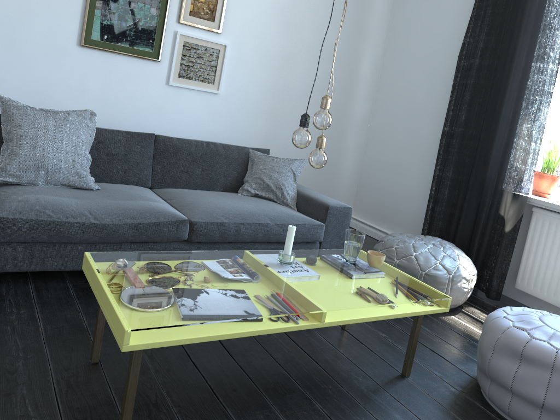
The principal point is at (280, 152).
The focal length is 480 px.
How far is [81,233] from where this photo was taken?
2344 mm

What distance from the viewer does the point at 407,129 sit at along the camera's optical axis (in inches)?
172

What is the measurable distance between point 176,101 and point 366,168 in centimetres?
204

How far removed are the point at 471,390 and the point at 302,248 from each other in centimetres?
130

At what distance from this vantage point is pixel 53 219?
2.29 metres

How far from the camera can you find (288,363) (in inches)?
81.3

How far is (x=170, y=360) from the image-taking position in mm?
1921

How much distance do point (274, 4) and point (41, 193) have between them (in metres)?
2.39

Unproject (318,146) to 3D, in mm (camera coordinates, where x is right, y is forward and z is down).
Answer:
(150, 1879, -25)

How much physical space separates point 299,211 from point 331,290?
7736 millimetres

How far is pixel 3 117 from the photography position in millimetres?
2670

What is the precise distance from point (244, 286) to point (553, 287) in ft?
27.7

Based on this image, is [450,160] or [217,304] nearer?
[450,160]

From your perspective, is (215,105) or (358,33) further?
(358,33)

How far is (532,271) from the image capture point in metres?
3.32

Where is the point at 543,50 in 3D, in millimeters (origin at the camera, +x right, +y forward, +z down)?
(1783, 3260, -691)

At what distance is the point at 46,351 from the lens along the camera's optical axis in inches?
72.4

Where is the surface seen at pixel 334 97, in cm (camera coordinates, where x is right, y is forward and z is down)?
(51, 451, -51)

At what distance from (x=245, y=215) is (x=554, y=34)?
2.34m

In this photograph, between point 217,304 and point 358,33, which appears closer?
point 358,33

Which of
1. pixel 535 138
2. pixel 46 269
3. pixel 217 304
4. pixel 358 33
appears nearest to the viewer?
pixel 46 269

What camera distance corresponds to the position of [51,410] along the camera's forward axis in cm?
152

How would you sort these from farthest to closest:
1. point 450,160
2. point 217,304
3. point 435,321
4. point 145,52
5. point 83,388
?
1. point 217,304
2. point 450,160
3. point 145,52
4. point 435,321
5. point 83,388
